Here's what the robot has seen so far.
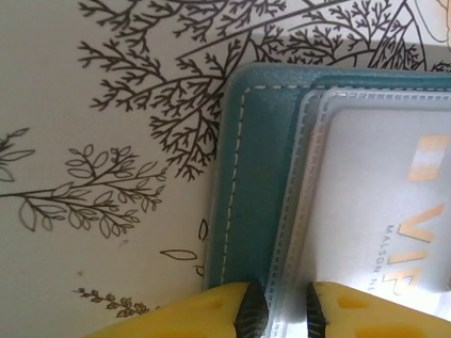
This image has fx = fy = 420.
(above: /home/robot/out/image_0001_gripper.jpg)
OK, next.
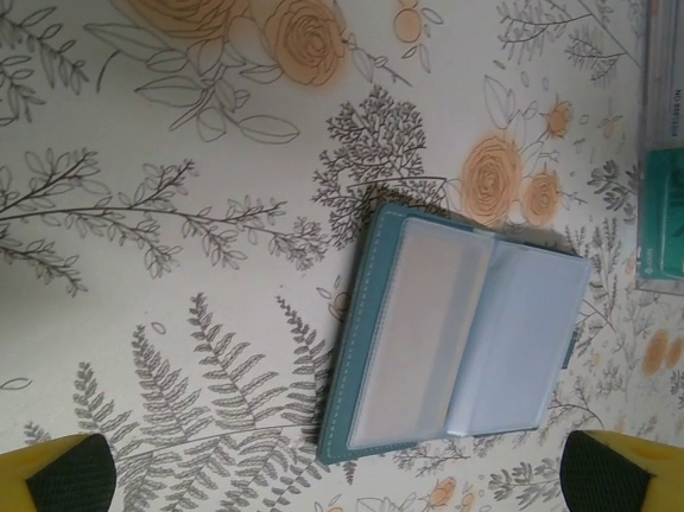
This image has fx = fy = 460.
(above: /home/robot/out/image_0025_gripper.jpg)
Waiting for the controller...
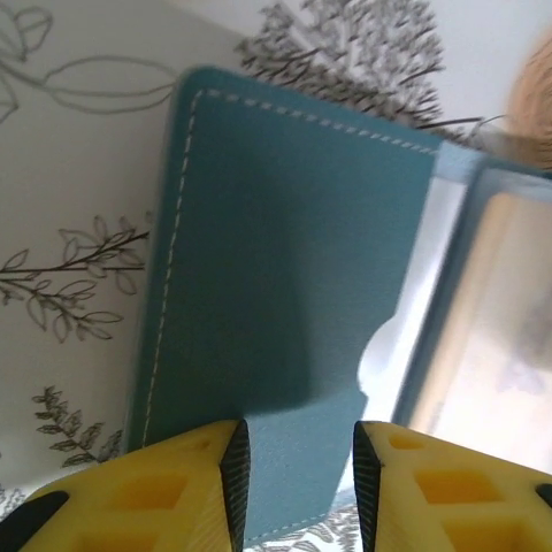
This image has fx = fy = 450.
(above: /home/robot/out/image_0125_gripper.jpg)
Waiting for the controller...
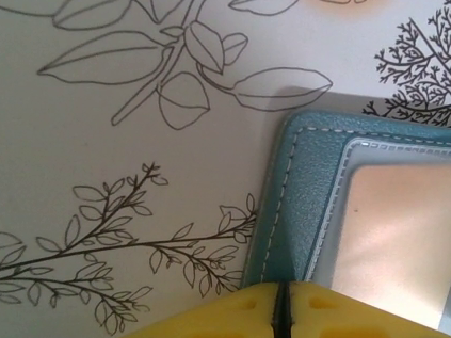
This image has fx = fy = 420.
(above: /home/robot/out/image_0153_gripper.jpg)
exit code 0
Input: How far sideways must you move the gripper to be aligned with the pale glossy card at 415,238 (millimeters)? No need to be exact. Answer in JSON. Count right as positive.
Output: {"right_mm": 33}
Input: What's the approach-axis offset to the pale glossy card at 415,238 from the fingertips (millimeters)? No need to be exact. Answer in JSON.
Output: {"value_mm": 13}
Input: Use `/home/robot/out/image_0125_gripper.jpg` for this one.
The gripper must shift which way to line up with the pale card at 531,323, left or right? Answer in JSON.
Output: {"value": "right"}
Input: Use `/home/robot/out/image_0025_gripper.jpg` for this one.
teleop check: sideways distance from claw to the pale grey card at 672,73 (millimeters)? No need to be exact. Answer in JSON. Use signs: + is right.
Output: {"right_mm": 185}
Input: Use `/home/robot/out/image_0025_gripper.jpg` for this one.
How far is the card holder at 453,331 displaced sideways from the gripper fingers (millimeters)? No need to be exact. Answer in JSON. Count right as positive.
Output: {"right_mm": 53}
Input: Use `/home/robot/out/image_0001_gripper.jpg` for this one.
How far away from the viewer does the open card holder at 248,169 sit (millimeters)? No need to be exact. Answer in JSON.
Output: {"value_mm": 78}
